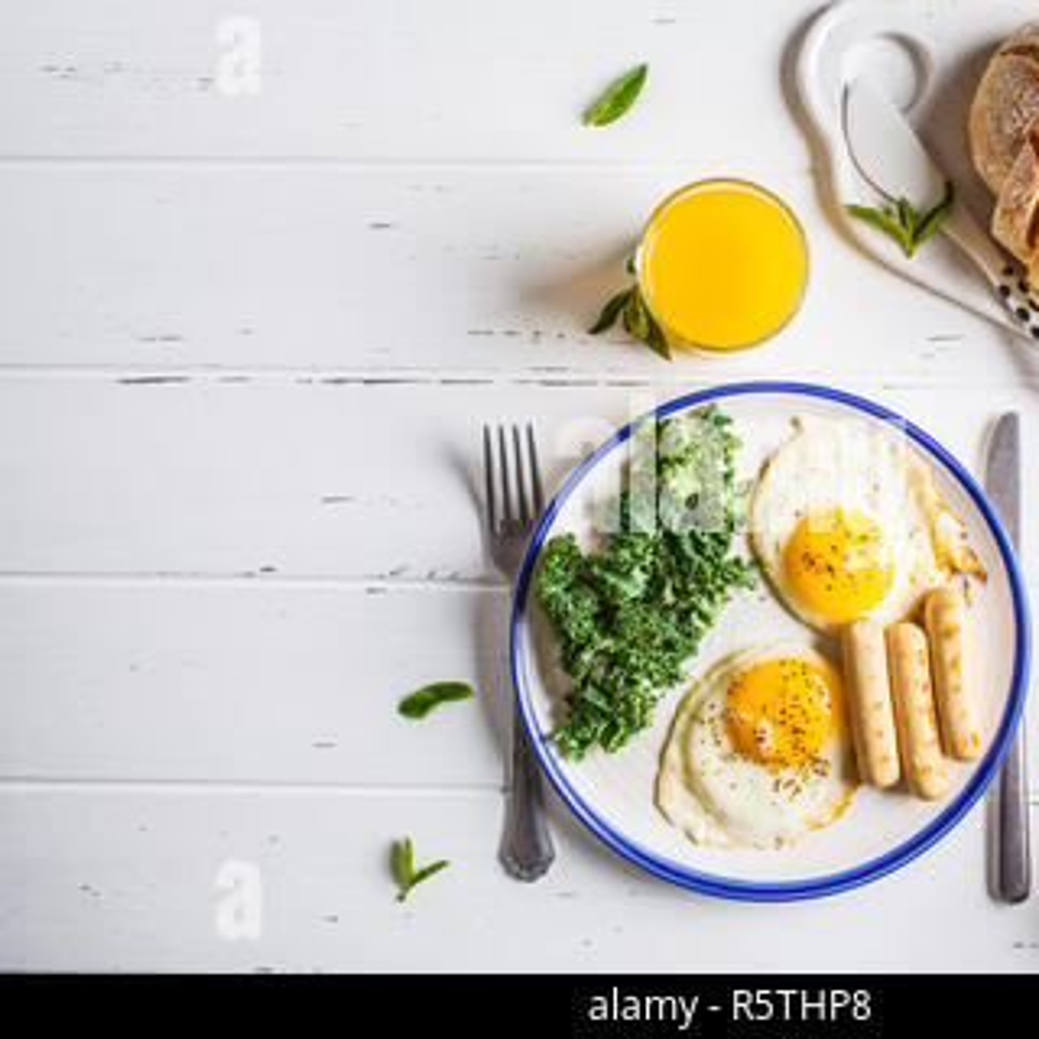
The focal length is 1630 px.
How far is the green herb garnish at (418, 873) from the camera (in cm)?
81.7
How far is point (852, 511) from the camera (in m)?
0.802
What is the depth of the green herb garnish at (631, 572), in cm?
78.9
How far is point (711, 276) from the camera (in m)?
0.776
